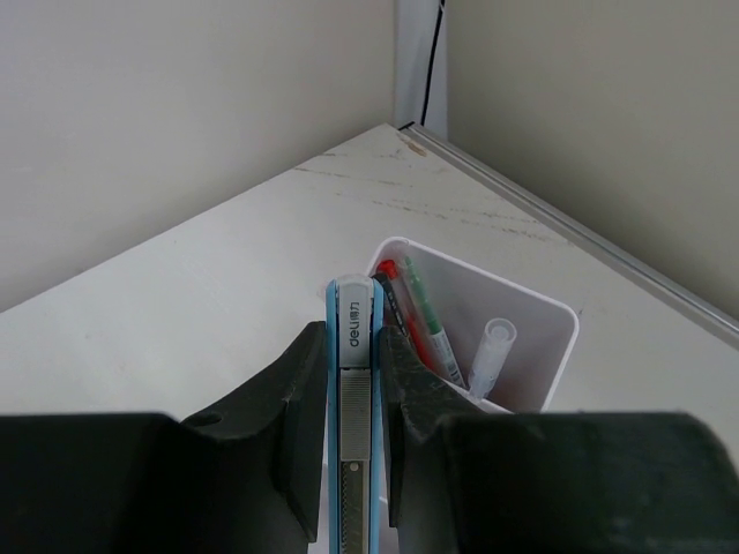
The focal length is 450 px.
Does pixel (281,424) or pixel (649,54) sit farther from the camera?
pixel (649,54)
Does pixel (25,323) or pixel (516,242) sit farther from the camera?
pixel (516,242)
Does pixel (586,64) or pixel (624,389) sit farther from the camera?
pixel (586,64)
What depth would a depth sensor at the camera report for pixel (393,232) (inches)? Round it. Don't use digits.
sixteen inches
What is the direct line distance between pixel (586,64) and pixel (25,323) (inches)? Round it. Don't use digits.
twenty inches
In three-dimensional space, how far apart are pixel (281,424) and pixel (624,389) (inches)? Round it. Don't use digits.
thirteen inches
